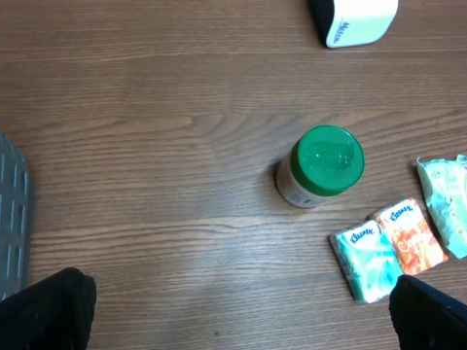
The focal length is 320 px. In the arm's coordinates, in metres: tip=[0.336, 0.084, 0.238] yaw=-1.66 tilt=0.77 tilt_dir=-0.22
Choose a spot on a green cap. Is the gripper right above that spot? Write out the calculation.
Green cap: at (328, 163)
Spot straight below the gripper: (209, 278)
Error right in the image ~ 0.101 m
Error up in the image ~ 0.101 m
Image right, in the arm's axes = (cos(yaw), sin(yaw)) = (cos(-1.66), sin(-1.66)) = (-0.089, -0.996)
Image up, in the arm's axes = (-sin(yaw), cos(yaw)) = (0.996, -0.089)
Move = error right * image right + error up * image up = 0.101 * (-0.089, -0.996) + 0.101 * (0.996, -0.089) = (0.092, -0.110) m
Target = tip + move = (0.336, 0.084) + (0.092, -0.110) = (0.428, -0.026) m
Length of the move = sqrt(0.092**2 + (-0.110)**2) = 0.143 m
Lined up (within 0.02 m)? 0.143 >= 0.02, so no
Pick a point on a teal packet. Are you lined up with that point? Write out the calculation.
Teal packet: at (464, 210)
Spot straight below the gripper: (209, 278)
Error right in the image ~ 0.286 m
Error up in the image ~ 0.075 m
Image right, in the arm's axes = (cos(yaw), sin(yaw)) = (cos(-1.66), sin(-1.66)) = (-0.089, -0.996)
Image up, in the arm's axes = (-sin(yaw), cos(yaw)) = (0.996, -0.089)
Move = error right * image right + error up * image up = 0.286 * (-0.089, -0.996) + 0.075 * (0.996, -0.089) = (0.049, -0.292) m
Target = tip + move = (0.336, 0.084) + (0.049, -0.292) = (0.385, -0.208) m
Length of the move = sqrt(0.049**2 + (-0.292)**2) = 0.296 m
Lined up (within 0.02 m)? 0.296 >= 0.02, so no
